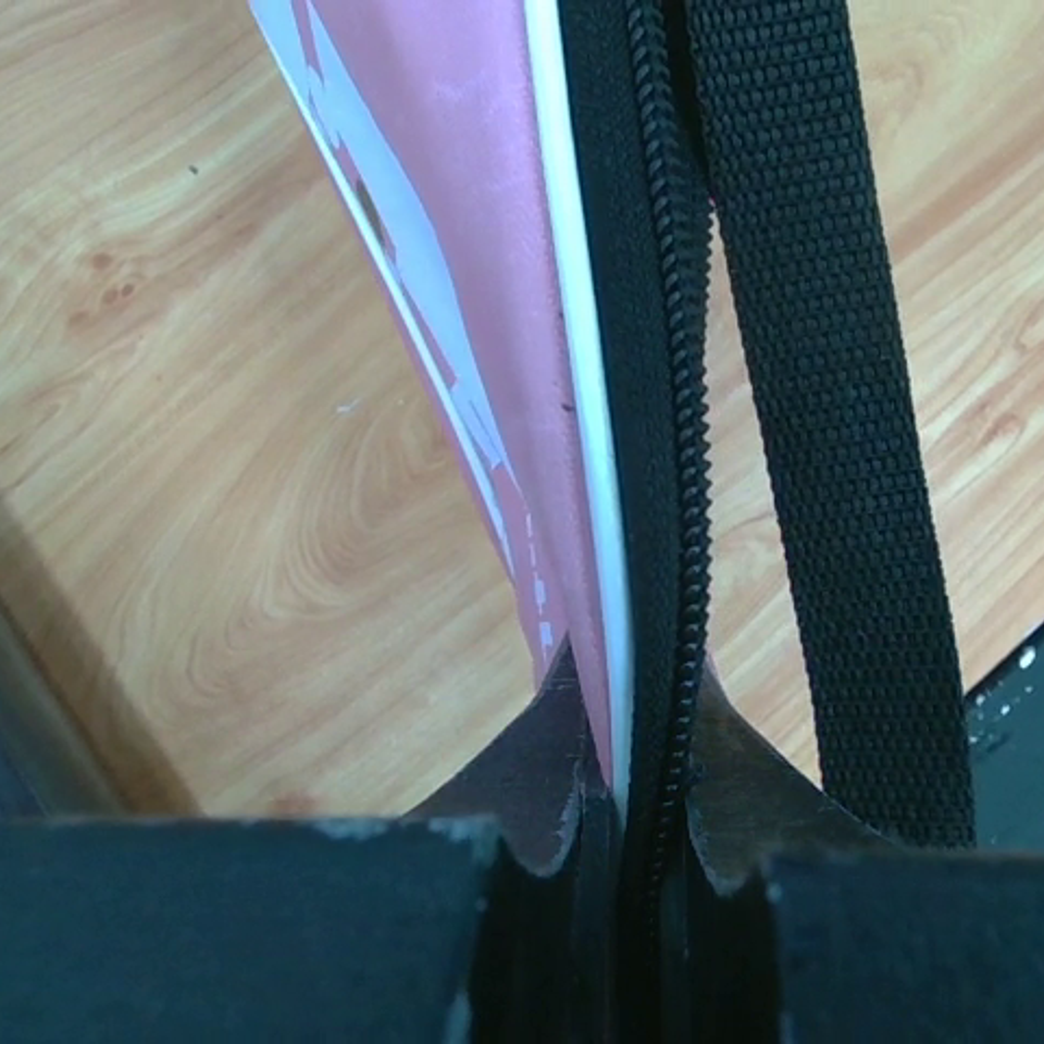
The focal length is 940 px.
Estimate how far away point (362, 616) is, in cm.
28.9
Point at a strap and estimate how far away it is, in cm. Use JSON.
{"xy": [773, 44], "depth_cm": 9.7}
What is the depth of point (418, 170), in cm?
12.8
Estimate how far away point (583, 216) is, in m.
0.09
